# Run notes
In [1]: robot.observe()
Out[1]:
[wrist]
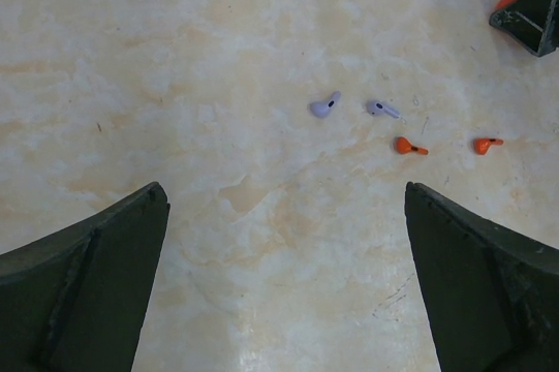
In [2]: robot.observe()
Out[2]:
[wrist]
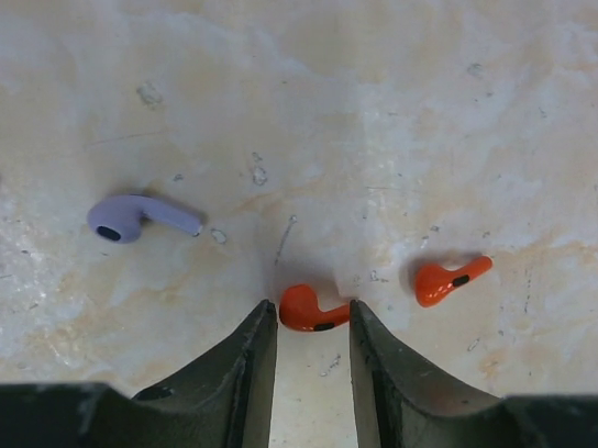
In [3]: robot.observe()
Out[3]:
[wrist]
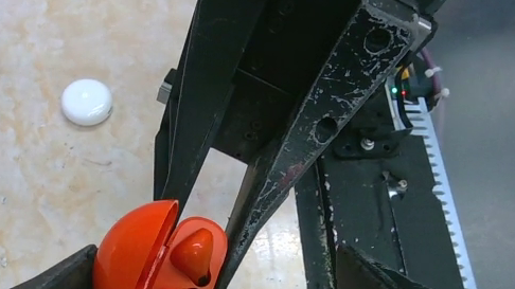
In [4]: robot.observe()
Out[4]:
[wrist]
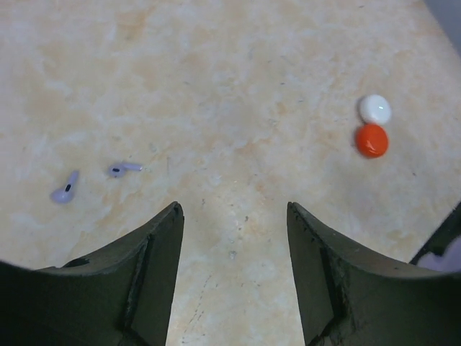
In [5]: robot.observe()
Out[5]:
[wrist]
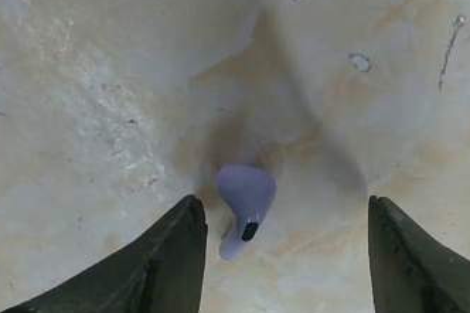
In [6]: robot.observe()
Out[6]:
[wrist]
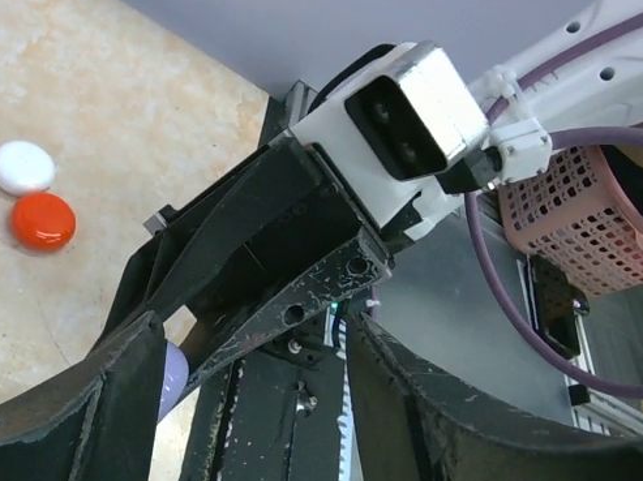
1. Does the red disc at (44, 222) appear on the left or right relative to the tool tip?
Left
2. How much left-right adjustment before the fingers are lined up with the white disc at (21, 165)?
19.0 centimeters left
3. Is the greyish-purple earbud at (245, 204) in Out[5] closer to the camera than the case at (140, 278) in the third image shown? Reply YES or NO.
NO
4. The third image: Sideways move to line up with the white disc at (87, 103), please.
13.0 centimeters left
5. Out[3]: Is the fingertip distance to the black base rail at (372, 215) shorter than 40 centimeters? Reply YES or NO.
YES
